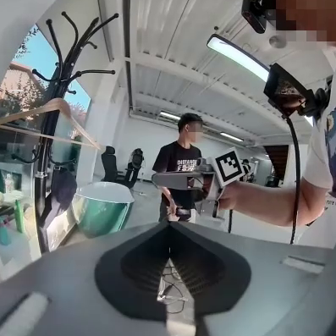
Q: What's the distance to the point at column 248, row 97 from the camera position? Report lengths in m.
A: 2.28 m
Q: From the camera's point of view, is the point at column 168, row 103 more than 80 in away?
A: yes
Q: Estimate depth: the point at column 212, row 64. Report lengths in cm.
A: 168 cm
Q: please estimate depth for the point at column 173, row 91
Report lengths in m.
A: 2.94 m
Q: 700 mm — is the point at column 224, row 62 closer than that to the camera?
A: no
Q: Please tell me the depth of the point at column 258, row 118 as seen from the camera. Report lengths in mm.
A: 3056 mm
